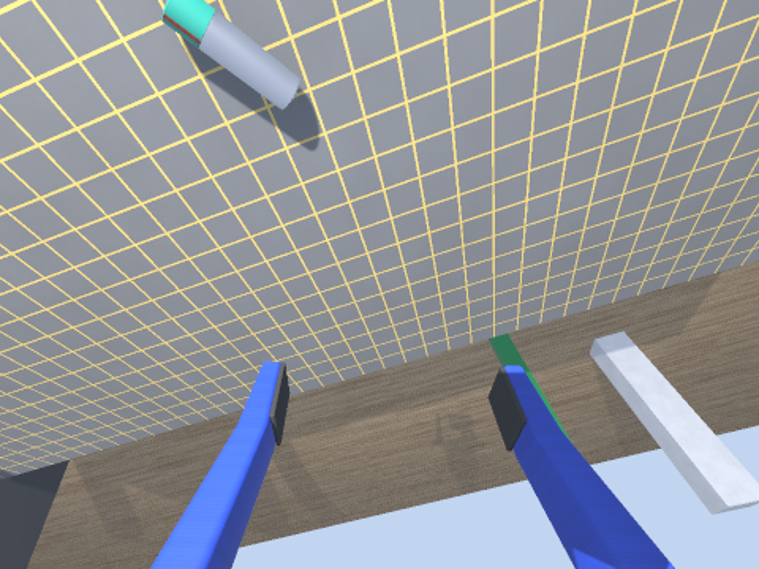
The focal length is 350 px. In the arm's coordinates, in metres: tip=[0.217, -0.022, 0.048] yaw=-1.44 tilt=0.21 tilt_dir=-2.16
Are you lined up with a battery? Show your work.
Battery: at (231, 49)
Going straight down, the gripper lands at: (333, 163)
Offset right in the image ≈ -0.037 m
Offset up in the image ≈ 0.053 m
Image right, in the arm's axes = (cos(yaw), sin(yaw)) = (cos(-1.44), sin(-1.44)) = (0.130, -0.991)
Image up, in the arm's axes = (-sin(yaw), cos(yaw)) = (0.991, 0.130)
Move = offset right × image right + offset up × image up = -0.037 × (0.130, -0.991) + 0.053 × (0.991, 0.130) = (0.048, 0.044) m
New position = tip + move = (0.217, -0.022) + (0.048, 0.044) = (0.265, 0.022) m
Length of the move = √(0.048² + 0.044²) = 0.065 m
Lined up (within 0.02 m)? 0.065 ≥ 0.02, so no
